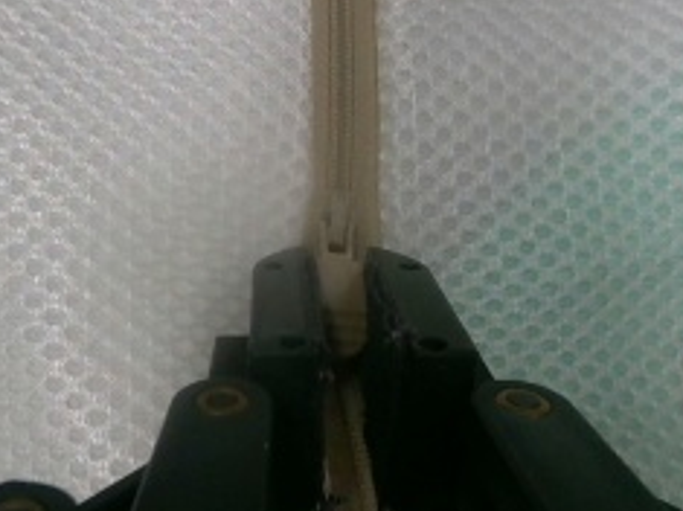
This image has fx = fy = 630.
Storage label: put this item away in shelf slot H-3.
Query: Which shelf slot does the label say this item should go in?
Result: Slot H-3
Query: Does the zipper near [347, 76] sit beyond the 5 cm mark from the camera? Write 1 for yes and 0 for no.
Result: 1
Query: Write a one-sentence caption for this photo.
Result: A dark gripper closes on the slider of a beige zipper set in pale, mesh-like material.
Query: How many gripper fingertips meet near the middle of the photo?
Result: Two gripper fingertips meet near the middle.
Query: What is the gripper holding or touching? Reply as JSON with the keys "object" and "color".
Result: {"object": "zipper slider", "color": "beige"}
